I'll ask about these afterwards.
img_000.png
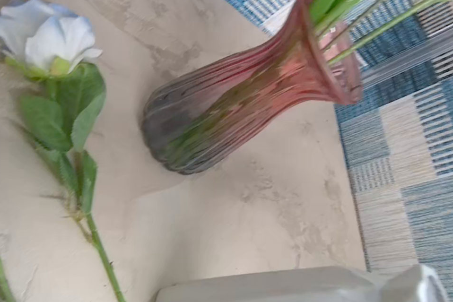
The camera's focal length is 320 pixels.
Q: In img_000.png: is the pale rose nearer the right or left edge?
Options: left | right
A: left
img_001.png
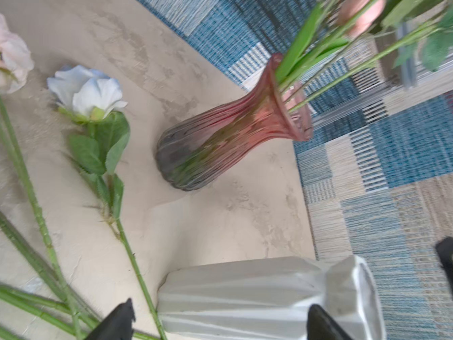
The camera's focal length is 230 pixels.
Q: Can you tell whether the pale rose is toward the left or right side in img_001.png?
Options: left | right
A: left
